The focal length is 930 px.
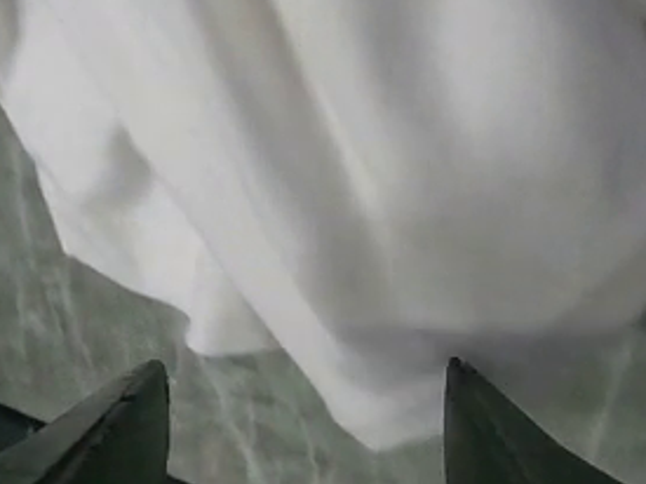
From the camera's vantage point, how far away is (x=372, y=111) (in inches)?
5.42

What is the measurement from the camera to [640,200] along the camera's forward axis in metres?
0.13

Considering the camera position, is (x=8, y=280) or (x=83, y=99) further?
(x=8, y=280)

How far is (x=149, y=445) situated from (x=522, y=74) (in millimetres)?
75

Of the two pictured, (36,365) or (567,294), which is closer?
(567,294)

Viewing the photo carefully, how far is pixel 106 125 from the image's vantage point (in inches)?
9.73

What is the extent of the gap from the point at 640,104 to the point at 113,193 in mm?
160

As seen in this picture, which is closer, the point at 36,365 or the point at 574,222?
the point at 574,222

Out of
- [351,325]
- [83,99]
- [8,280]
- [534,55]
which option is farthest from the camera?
[8,280]

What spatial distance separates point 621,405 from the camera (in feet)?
0.54

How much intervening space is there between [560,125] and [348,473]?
0.442 feet

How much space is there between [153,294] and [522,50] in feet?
0.54

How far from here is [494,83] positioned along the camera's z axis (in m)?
0.13

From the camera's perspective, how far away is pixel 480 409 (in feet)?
0.39

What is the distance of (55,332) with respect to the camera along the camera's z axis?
333 millimetres

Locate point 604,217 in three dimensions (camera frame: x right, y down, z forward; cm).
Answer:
(3.9, -0.3, 12.7)

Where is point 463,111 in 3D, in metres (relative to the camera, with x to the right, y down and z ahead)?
(0.020, -0.018, 0.130)

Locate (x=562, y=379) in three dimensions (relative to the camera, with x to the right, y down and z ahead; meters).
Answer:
(0.045, 0.026, 0.173)

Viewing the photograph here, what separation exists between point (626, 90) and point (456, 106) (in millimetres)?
24

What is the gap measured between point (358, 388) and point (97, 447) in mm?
65

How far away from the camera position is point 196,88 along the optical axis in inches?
6.11

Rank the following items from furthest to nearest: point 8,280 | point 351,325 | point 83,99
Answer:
point 8,280
point 83,99
point 351,325

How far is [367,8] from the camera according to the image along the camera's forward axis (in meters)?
0.13
